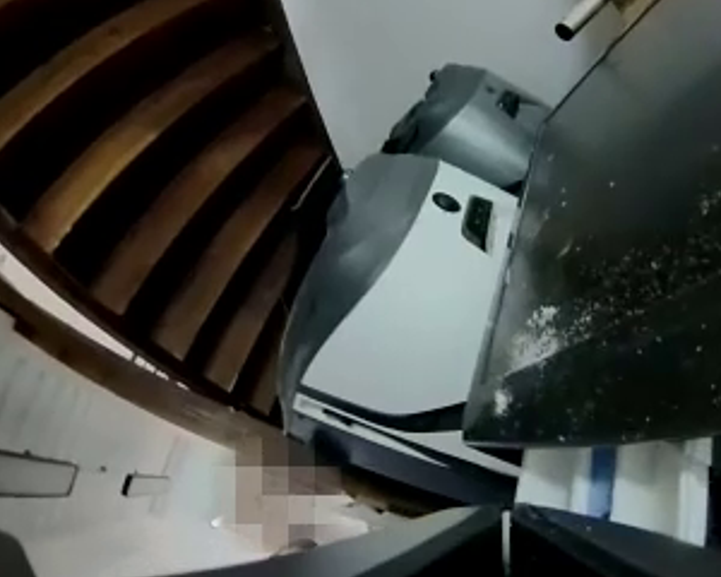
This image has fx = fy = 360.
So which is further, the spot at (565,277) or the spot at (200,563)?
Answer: the spot at (200,563)
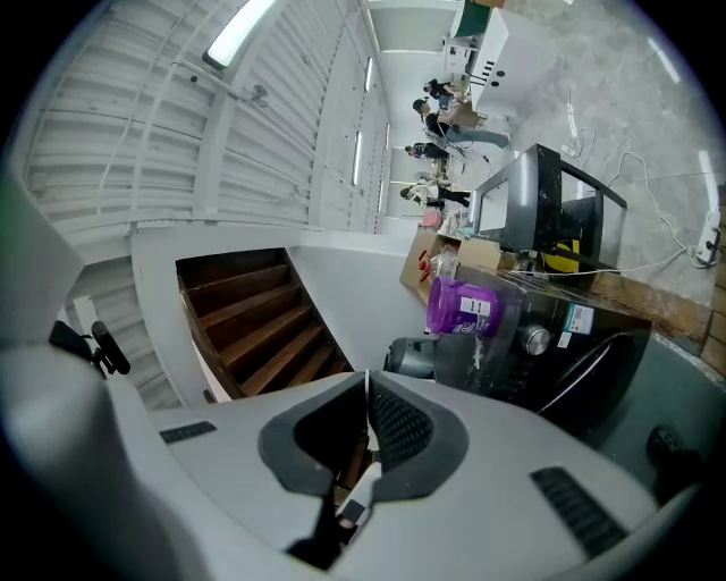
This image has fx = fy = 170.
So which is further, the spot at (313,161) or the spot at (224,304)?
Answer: the spot at (313,161)
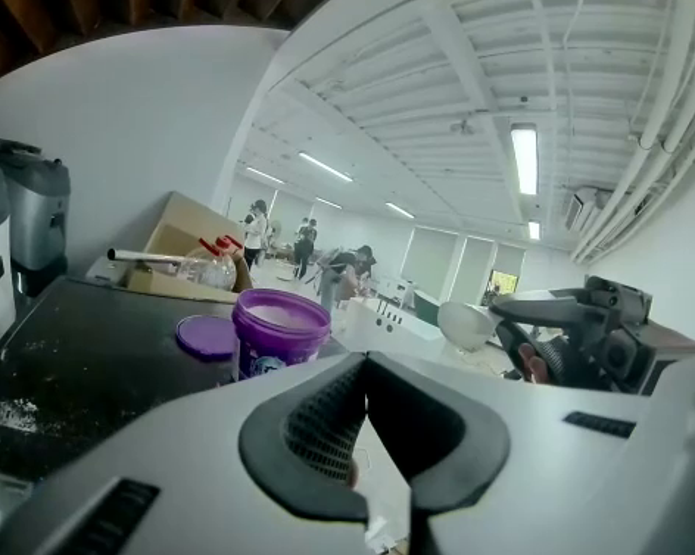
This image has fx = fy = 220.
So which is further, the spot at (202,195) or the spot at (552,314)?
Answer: the spot at (202,195)
